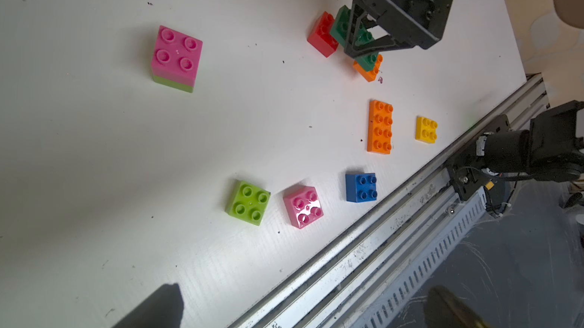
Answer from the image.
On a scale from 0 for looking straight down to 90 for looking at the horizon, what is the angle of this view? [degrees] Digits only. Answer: 24
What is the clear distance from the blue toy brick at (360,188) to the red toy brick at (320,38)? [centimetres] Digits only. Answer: 13.4
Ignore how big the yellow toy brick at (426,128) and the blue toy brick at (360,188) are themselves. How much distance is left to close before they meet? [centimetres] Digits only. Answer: 10.9
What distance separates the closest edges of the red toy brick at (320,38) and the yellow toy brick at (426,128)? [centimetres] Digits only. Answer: 16.3
